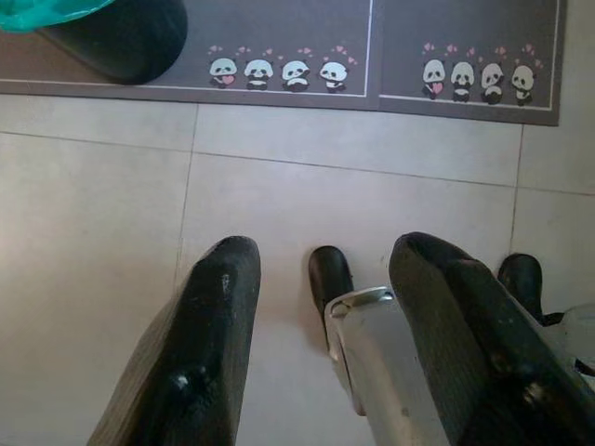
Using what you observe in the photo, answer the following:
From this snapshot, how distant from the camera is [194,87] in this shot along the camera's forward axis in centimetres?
67.1

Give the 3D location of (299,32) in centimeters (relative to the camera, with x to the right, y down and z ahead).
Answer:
(-0.1, -33.0, 65.8)

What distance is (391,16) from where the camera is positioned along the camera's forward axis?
0.65 m

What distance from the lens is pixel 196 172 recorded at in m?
0.67

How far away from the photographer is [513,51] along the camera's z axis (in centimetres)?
64.6

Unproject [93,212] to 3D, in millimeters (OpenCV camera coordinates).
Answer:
(-373, -17, 677)

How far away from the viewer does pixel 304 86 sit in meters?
0.66

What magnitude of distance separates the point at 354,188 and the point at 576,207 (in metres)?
0.38

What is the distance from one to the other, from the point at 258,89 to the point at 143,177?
25.9 centimetres

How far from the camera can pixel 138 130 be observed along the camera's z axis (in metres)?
0.68

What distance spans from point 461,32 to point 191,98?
48.6cm

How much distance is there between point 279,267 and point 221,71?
1.183 ft

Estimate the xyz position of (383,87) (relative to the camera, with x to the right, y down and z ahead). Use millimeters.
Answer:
(143, -232, 652)

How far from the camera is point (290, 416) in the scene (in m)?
0.65

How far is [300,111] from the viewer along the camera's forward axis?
660 mm

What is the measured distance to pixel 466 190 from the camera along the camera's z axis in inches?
25.55

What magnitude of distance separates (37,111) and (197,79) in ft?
1.03

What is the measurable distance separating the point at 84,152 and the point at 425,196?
615 millimetres
